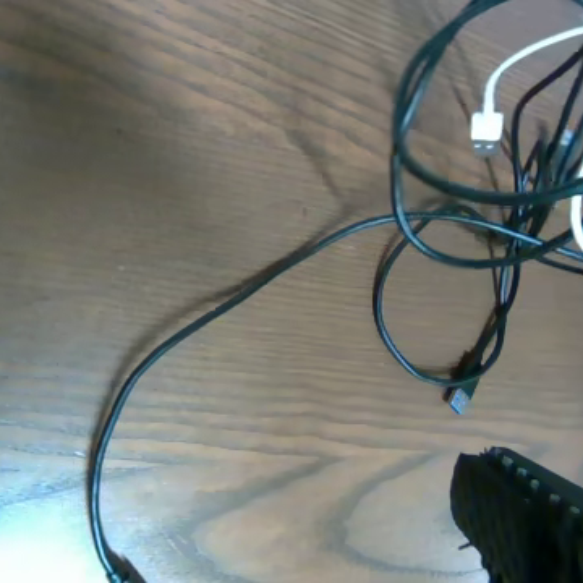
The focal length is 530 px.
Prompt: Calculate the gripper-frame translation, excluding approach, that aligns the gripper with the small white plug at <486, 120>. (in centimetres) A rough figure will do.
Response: right 19 centimeters, up 2 centimeters

